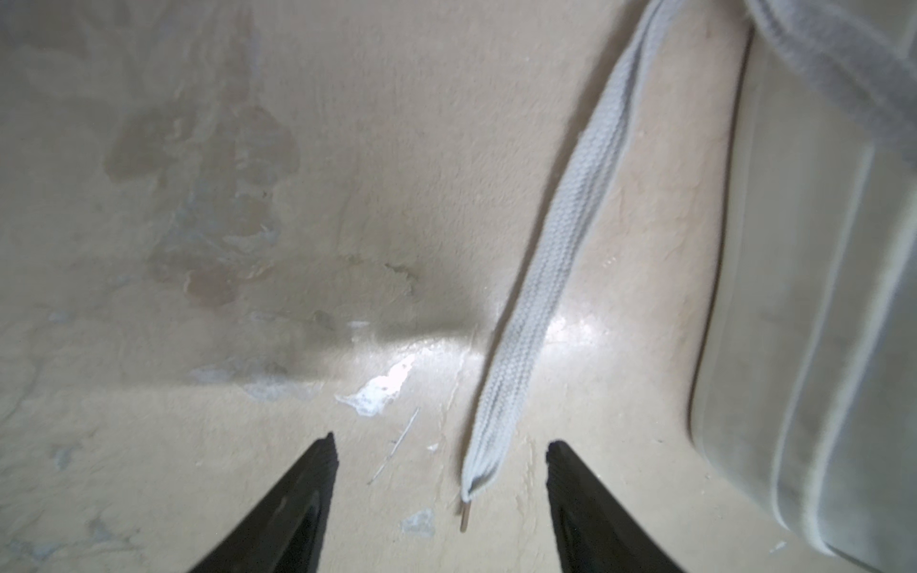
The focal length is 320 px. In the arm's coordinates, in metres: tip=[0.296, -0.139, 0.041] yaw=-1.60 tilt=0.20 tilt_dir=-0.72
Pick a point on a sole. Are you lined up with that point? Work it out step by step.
Sole: at (818, 347)
Where the gripper would land: (426, 394)
Error right in the image ≈ 0.112 m
Error up in the image ≈ 0.030 m
Image right, in the arm's axes = (cos(yaw), sin(yaw)) = (cos(-1.60), sin(-1.60)) = (-0.029, -1.000)
Image up, in the arm's axes = (-sin(yaw), cos(yaw)) = (1.000, -0.029)
Move = error right · image right + error up · image up = 0.112 · (-0.029, -1.000) + 0.030 · (1.000, -0.029) = (0.027, -0.113) m
New position = tip + move = (0.296, -0.139) + (0.027, -0.113) = (0.323, -0.252) m
Distance to move = √(0.027² + (-0.113)²) = 0.116 m
Lined up (within 0.02 m)? 0.116 ≥ 0.02, so no
